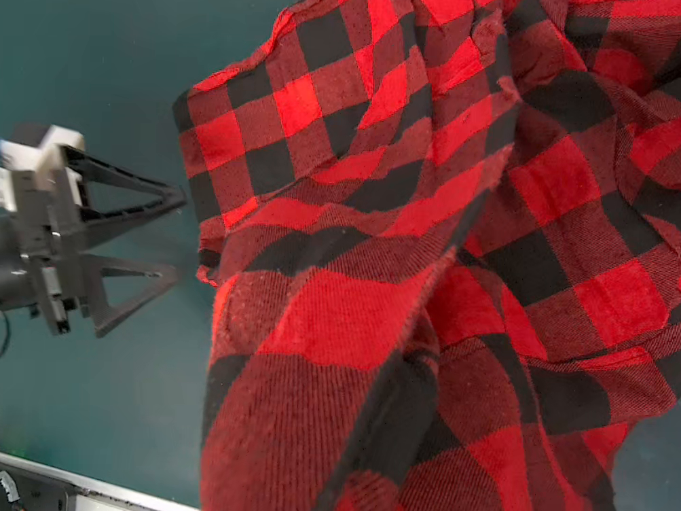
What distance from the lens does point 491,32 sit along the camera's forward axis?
265mm

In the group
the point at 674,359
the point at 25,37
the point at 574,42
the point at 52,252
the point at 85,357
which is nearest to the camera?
the point at 674,359

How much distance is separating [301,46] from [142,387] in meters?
0.323

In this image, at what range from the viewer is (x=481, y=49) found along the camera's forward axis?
0.867 feet

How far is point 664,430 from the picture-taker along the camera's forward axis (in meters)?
0.299

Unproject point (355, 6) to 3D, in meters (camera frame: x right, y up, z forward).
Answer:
(0.010, 0.172, 0.361)

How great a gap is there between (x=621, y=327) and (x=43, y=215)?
1.066 ft

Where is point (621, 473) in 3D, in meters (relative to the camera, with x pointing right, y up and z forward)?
(0.185, -0.136, 0.302)

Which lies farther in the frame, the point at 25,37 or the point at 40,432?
the point at 25,37

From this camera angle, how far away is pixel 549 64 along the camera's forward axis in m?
0.290

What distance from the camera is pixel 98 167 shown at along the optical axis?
292 mm

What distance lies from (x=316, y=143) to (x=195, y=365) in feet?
0.710

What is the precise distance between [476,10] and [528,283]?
0.479ft

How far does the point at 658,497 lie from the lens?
0.967 ft

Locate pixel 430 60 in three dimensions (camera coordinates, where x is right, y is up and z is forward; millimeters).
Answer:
(50, 102, 276)

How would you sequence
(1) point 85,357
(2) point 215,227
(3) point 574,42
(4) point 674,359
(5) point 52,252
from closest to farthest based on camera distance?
(4) point 674,359 → (5) point 52,252 → (3) point 574,42 → (2) point 215,227 → (1) point 85,357

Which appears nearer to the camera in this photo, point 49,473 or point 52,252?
point 52,252

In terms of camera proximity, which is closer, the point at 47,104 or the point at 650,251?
the point at 650,251

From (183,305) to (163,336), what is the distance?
37 mm

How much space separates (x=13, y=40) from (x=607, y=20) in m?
0.591

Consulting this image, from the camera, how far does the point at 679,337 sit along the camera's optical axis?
239 mm

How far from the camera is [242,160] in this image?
1.267ft

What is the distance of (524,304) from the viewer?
24.2cm
